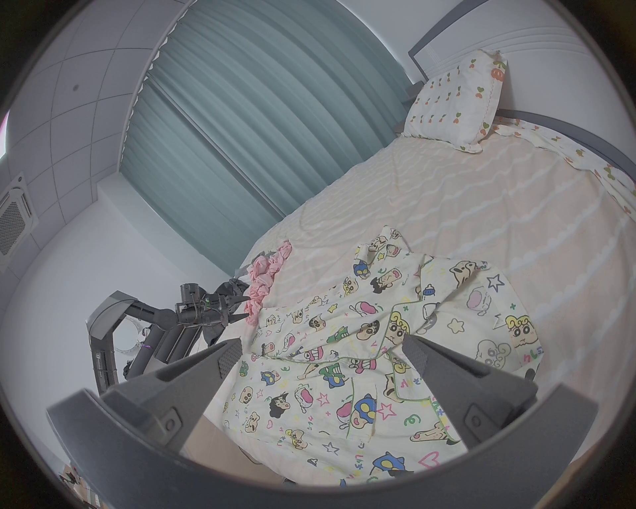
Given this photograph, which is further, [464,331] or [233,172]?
[233,172]

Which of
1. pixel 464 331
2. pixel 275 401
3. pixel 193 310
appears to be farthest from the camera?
pixel 193 310

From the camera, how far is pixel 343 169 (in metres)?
1.409

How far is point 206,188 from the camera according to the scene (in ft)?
5.494

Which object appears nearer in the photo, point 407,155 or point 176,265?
point 407,155

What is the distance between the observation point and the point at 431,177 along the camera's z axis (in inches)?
16.86

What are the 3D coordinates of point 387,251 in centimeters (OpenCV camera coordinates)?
(14.4, -0.8, 34.2)

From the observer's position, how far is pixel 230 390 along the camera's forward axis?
390 millimetres

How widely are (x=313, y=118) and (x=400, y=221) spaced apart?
128.6 cm

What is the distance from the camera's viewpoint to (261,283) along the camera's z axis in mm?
696

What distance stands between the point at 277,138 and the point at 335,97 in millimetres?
593

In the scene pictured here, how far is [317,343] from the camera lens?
32.0 cm

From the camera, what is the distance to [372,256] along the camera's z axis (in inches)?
14.64

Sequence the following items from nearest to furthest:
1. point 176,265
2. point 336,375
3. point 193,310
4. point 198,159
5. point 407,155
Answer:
1. point 336,375
2. point 193,310
3. point 407,155
4. point 198,159
5. point 176,265

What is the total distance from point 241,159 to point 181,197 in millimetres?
1054

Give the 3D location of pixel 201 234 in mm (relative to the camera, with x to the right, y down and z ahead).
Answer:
(-1635, -290, 2116)

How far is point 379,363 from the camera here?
0.711 feet

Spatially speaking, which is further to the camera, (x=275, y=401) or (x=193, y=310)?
(x=193, y=310)

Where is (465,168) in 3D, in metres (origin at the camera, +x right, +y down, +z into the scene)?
(0.406, -0.236, 0.347)

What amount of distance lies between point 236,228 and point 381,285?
2.066 meters

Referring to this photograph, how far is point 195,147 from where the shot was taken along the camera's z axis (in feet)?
4.480

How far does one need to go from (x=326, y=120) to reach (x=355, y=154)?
376 millimetres

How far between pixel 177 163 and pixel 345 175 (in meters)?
1.886
